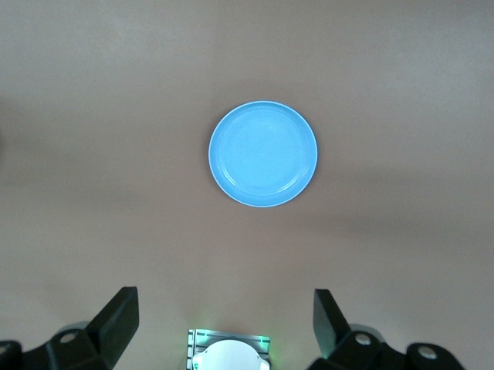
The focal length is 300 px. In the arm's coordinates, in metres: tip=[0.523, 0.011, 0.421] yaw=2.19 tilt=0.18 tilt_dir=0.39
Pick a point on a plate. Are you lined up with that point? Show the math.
Plate: at (263, 146)
Where the gripper would land: (249, 154)
Gap right in the picture ≈ 0.026 m
Gap up in the picture ≈ 0.014 m
Picture right, in the arm's axes = (cos(yaw), sin(yaw)) = (cos(2.19), sin(2.19)) = (-0.580, 0.814)
Picture up, in the arm's axes = (-sin(yaw), cos(yaw)) = (-0.814, -0.580)
Move = gap right × picture right + gap up × picture up = 0.026 × (-0.580, 0.814) + 0.014 × (-0.814, -0.580) = (-0.026, 0.013) m
Target = tip + move = (0.523, 0.011) + (-0.026, 0.013) = (0.497, 0.024) m
Distance to move = √((-0.026)² + 0.013²) = 0.029 m
Lined up (within 0.02 m)? 0.029 ≥ 0.02, so no
